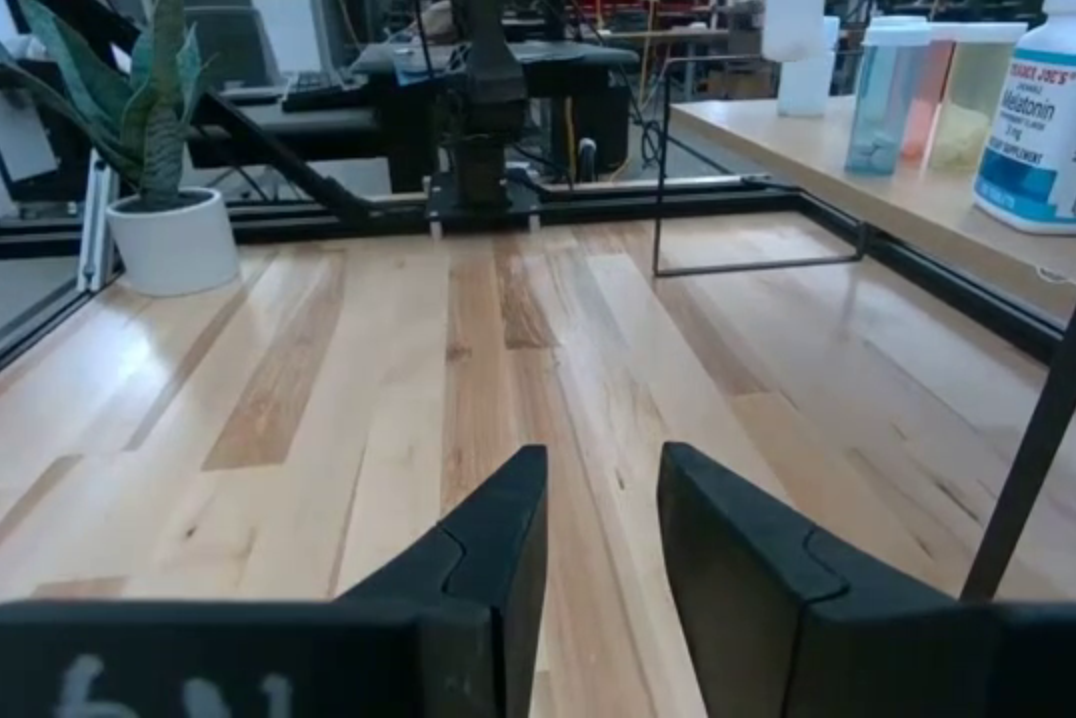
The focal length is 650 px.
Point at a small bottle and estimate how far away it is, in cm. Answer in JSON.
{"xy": [893, 41], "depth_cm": 28.1}
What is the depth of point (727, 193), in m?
0.769
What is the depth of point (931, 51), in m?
0.295
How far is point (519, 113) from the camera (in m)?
0.665
